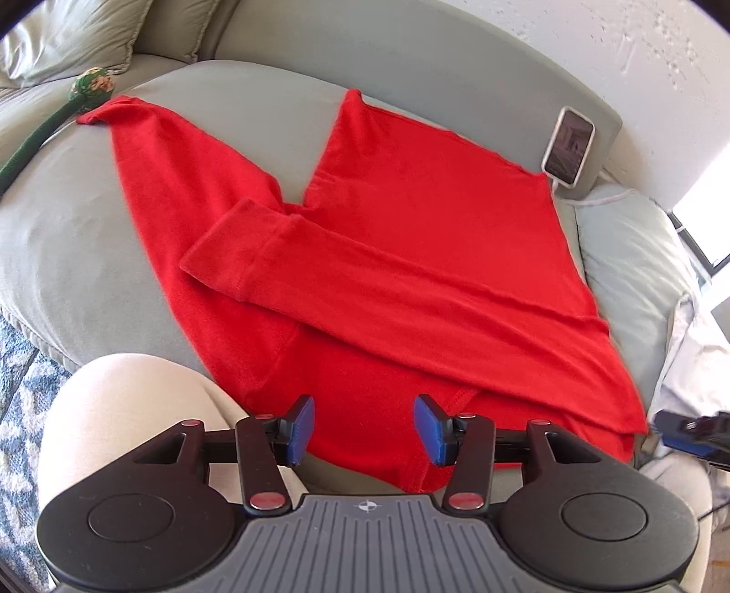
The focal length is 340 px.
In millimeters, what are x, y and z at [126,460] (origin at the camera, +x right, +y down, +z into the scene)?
(-60, 35, 62)

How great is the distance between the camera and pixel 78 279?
173 mm

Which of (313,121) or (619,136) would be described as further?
(619,136)

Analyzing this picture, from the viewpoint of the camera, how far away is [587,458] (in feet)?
0.228

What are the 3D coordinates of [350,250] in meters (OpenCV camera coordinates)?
(-0.015, -0.053, 0.257)

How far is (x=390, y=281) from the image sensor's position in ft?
0.839

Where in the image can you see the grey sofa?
(68,247)

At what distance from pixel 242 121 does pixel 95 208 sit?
0.231m

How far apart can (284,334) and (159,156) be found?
0.233 meters

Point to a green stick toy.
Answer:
(55, 118)

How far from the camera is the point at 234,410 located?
0.148 meters

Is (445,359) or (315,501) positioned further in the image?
(445,359)

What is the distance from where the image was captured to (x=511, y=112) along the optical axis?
519mm

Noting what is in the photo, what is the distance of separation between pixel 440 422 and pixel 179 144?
352 millimetres

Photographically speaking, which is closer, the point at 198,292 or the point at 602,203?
the point at 198,292

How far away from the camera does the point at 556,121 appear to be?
507 millimetres

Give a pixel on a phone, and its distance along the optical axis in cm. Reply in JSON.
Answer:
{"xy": [568, 147], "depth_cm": 52.0}

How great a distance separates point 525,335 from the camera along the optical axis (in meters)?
0.265

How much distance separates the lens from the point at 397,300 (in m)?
0.246

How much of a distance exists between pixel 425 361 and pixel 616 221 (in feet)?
1.830

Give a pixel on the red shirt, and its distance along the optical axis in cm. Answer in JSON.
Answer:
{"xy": [411, 236], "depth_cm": 32.3}
